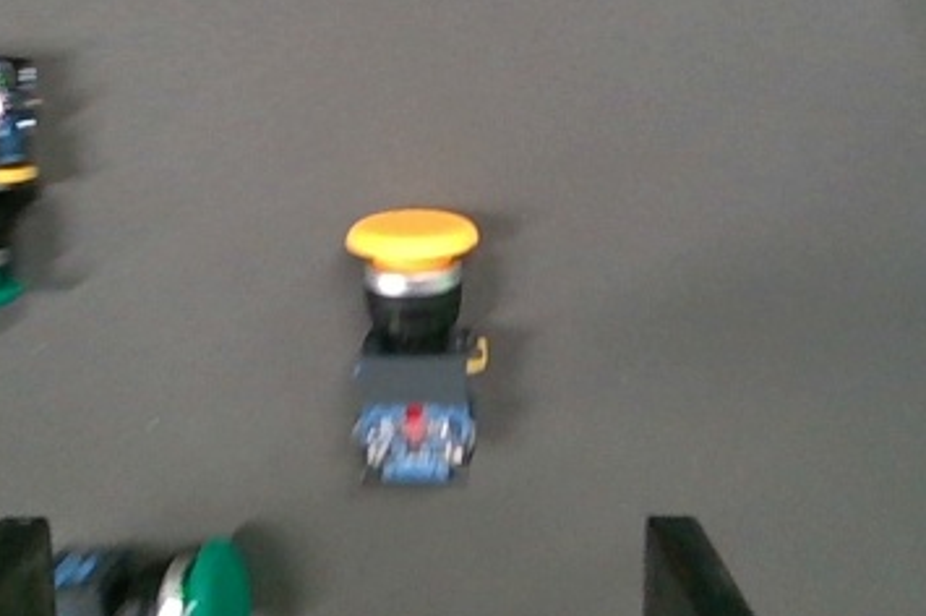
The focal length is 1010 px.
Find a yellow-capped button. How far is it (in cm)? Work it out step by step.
Location: (416, 238)
Edges: (345, 240), (478, 240)
Apparent size = 478 − 345 = 133 px
Real size ≈ 4.0 cm
Distance from the camera = focal length × real size ÷ apparent size = 1010 × 4.0 ÷ 133 = 30.4 cm
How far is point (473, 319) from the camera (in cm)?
32.9
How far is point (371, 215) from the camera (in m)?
0.32
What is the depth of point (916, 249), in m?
0.32
